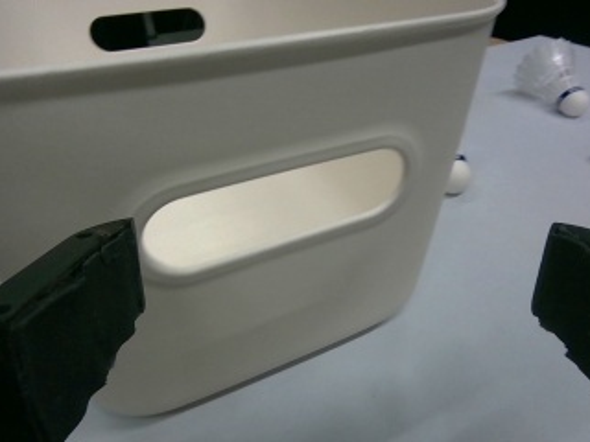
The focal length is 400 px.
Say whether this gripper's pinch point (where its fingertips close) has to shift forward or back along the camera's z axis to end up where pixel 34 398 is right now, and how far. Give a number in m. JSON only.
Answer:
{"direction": "back", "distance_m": 0.055}

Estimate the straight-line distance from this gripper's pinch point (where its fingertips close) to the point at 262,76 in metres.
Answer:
0.050

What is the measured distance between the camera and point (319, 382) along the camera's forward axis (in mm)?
187

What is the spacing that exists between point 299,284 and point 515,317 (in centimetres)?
12.8

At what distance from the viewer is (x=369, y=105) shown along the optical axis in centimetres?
12.5

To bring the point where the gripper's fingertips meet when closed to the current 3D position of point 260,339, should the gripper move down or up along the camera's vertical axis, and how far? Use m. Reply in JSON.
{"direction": "down", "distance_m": 0.044}

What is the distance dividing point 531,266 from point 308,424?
16.3 cm

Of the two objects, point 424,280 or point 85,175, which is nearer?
point 85,175

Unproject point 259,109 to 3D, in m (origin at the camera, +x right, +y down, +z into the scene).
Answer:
(-0.010, -0.031, 0.110)

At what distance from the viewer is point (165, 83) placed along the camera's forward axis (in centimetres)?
9.6

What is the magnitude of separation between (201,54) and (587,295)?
0.097m

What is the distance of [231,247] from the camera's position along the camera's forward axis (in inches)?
10.14

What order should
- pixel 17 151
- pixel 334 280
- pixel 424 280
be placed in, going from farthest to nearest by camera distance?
1. pixel 424 280
2. pixel 334 280
3. pixel 17 151

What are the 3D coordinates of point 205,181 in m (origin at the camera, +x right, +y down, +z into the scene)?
(-0.026, -0.011, 0.116)

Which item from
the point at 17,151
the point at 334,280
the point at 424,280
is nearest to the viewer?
the point at 17,151

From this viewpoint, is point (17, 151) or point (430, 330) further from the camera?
point (430, 330)

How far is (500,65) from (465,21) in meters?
0.464

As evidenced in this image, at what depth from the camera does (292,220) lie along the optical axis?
276mm

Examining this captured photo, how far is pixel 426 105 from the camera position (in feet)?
0.447

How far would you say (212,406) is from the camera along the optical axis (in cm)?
18.1

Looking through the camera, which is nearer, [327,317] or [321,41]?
[321,41]

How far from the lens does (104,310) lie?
0.075m

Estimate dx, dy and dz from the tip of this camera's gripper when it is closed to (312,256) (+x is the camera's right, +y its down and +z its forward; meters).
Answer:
(-0.004, 0.006, 0.043)

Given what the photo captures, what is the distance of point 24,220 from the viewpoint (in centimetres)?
10.3

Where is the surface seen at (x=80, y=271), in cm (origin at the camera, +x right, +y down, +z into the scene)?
(-3.7, 0.9, 6.9)

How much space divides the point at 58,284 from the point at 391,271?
146 millimetres

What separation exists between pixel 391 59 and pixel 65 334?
10.8cm
